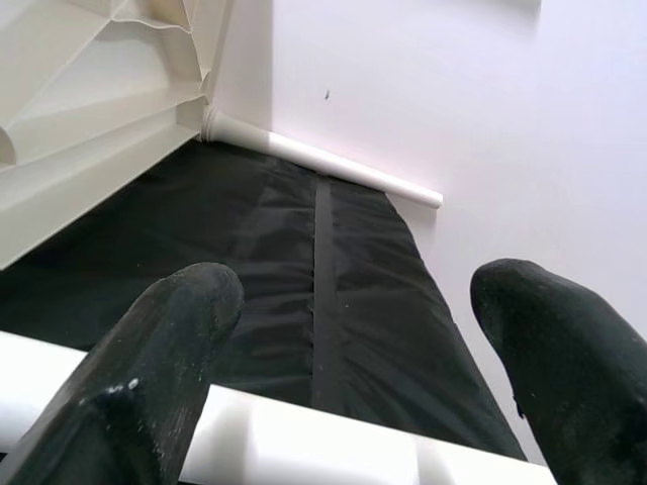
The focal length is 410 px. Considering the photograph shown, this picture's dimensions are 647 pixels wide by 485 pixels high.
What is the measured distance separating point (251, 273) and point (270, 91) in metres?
0.315

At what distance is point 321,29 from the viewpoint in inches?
19.94

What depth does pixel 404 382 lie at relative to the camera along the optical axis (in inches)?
9.32

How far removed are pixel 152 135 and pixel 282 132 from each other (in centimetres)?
17.7

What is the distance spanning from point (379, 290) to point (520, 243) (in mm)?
329

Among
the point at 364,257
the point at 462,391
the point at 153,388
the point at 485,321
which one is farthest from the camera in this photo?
the point at 364,257

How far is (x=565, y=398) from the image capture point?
0.226 ft

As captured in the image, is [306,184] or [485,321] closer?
[485,321]

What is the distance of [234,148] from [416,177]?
0.254 m

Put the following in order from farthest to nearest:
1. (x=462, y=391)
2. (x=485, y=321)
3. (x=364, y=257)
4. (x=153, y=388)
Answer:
1. (x=364, y=257)
2. (x=462, y=391)
3. (x=485, y=321)
4. (x=153, y=388)

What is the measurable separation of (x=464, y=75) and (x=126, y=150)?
38.9cm

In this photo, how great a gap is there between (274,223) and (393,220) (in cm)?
18.3

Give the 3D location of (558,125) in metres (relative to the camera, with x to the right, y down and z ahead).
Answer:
(0.294, -0.142, 0.508)

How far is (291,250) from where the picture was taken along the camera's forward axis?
0.365m

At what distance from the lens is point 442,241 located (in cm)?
57.5

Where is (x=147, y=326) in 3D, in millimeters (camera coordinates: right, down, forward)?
(-28, 14, 64)

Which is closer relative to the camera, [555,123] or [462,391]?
[462,391]

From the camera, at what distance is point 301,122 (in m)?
0.549

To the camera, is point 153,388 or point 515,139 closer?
point 153,388

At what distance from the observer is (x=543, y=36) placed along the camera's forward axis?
46.8cm

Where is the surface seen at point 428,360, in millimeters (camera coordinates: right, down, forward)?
(68, 79, 265)

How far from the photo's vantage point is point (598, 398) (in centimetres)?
6.2

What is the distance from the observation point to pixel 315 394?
209 millimetres
